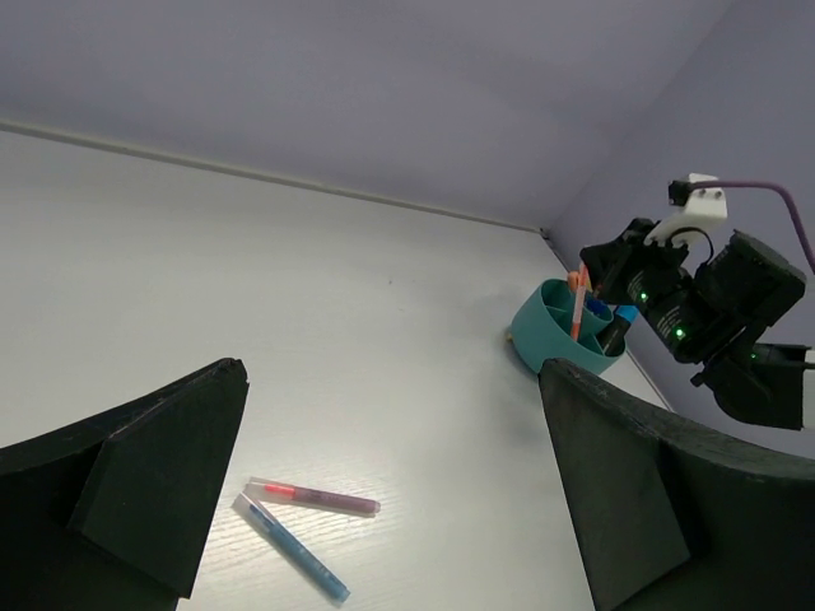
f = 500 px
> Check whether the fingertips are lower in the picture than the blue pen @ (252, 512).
no
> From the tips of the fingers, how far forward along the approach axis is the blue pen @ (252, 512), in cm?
4.7
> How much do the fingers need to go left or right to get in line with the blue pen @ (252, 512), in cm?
left: 12.3
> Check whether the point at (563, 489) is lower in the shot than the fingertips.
yes
